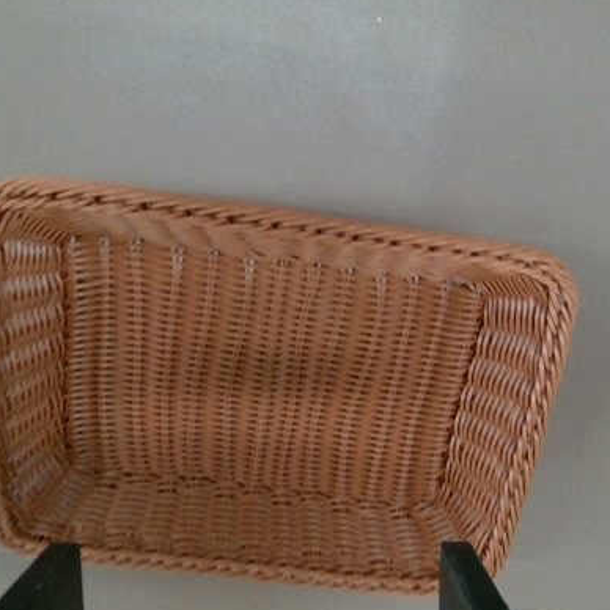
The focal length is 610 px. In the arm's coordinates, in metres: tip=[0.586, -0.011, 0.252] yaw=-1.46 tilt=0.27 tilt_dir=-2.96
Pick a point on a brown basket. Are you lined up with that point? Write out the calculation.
Brown basket: pixel (220, 389)
Spot straight below the gripper: (276, 291)
Error right in the picture ≈ -0.040 m
Error up in the picture ≈ -0.069 m
Picture right, in the arm's axes = (cos(yaw), sin(yaw)) = (cos(-1.46), sin(-1.46)) = (0.111, -0.994)
Picture up, in the arm's axes = (-sin(yaw), cos(yaw)) = (0.994, 0.111)
Move = error right × picture right + error up × picture up = -0.040 × (0.111, -0.994) + (-0.069) × (0.994, 0.111) = (-0.073, 0.032) m
Goal = tip + move = (0.586, -0.011) + (-0.073, 0.032) = (0.513, 0.021) m
Distance to move = √((-0.073)² + 0.032²) = 0.080 m
Lined up (within 0.02 m)? 0.080 ≥ 0.02, so no
